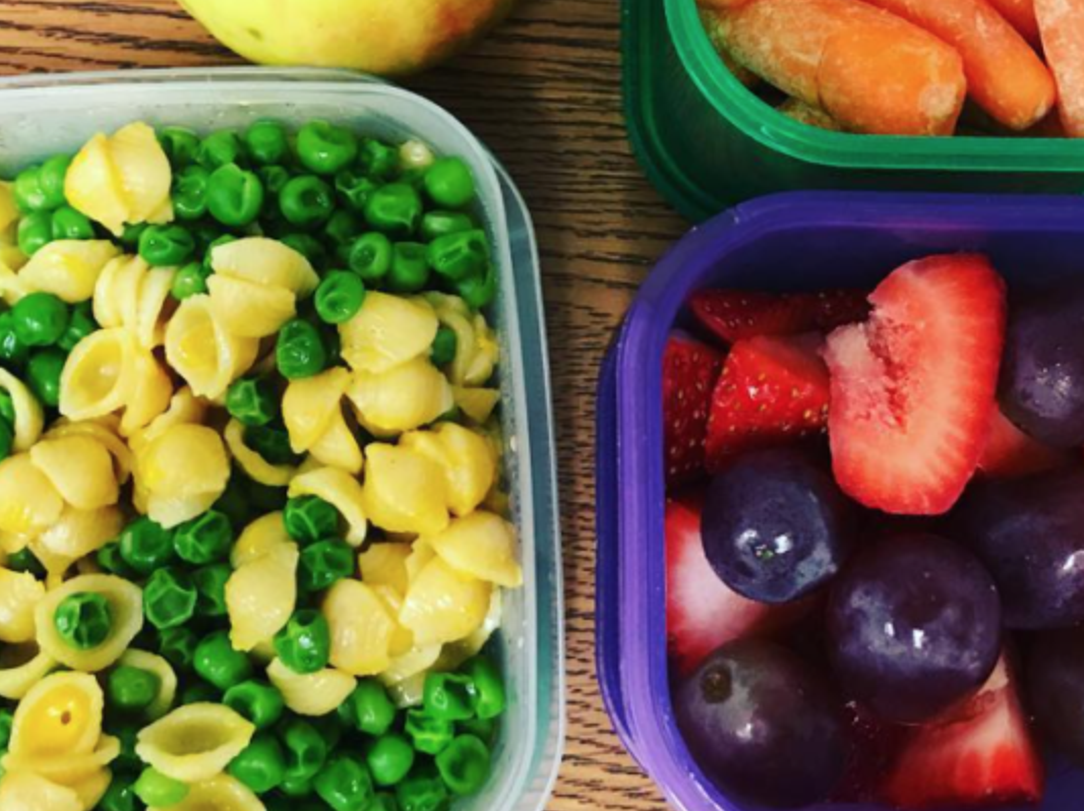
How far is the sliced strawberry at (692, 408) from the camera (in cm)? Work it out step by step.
Edges: (697, 338), (670, 486)
True span ≈ 2.4 cm
Span in the image = √((697 − 670)² + (486 − 338)²) = 150 px
Focal length ≈ 1580 px
Distance from the camera = focal length × true span / span in the image = 1580 × 2.4 / 150 = 25.3 cm
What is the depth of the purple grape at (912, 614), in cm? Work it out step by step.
Edges: (907, 527), (907, 724)
True span ≈ 2.8 cm
Span in the image = 724 − 527 = 197 px
Distance from the camera = focal length × true span / span in the image = 1580 × 2.8 / 197 = 22.5 cm
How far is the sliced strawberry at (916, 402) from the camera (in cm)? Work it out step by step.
Edges: (919, 258), (919, 517)
True span ≈ 3.9 cm
Span in the image = 517 − 258 = 259 px
Distance from the camera = focal length × true span / span in the image = 1580 × 3.9 / 259 = 23.8 cm
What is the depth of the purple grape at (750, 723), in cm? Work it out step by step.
Edges: (677, 723), (846, 723)
True span ≈ 2.4 cm
Span in the image = 846 − 677 = 169 px
Distance from the camera = focal length × true span / span in the image = 1580 × 2.4 / 169 = 22.4 cm
